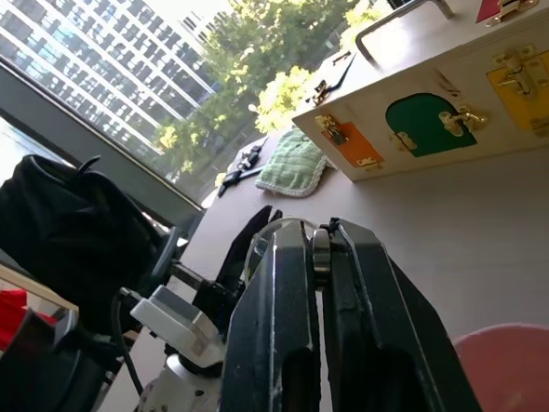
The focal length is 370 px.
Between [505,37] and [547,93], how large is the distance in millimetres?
57

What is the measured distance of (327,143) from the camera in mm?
442

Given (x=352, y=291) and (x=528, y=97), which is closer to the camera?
(x=352, y=291)

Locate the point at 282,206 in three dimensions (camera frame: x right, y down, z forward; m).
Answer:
(0.014, 0.001, 0.608)

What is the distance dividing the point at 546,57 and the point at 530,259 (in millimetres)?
147

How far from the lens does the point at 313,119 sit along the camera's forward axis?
0.417 meters

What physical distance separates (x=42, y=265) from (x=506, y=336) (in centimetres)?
95.3

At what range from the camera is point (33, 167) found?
0.867 metres

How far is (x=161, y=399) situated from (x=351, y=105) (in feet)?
1.035

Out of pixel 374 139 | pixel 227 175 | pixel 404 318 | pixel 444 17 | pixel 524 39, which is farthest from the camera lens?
pixel 227 175

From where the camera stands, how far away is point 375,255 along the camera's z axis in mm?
75

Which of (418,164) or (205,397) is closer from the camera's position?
(205,397)

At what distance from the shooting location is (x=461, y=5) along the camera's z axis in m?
0.304

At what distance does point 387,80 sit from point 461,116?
73 mm

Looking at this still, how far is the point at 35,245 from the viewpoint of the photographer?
86.7 cm

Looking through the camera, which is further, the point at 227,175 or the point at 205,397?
the point at 227,175

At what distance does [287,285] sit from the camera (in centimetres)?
6.8

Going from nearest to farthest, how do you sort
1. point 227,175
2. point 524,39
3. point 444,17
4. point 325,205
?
point 524,39 < point 444,17 < point 325,205 < point 227,175

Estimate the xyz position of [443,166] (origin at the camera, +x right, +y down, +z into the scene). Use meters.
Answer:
(0.180, -0.042, 0.387)

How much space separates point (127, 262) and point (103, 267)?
5.7 cm

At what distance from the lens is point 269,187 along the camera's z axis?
2.054 feet

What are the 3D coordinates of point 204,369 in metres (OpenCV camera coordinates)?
(-0.054, 0.126, 0.283)

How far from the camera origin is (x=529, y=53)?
25.7 centimetres
